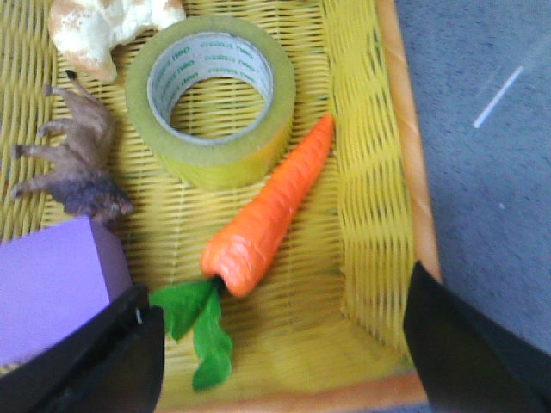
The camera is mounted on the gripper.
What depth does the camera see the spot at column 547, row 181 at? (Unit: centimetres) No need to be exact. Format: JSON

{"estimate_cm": 32}

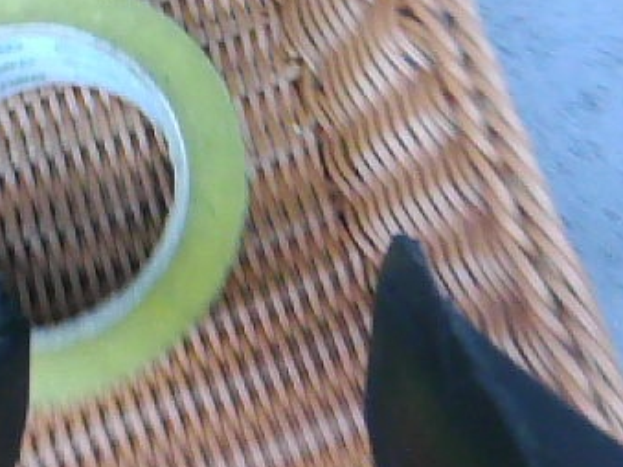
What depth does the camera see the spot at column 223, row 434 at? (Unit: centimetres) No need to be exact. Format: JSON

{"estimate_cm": 27}

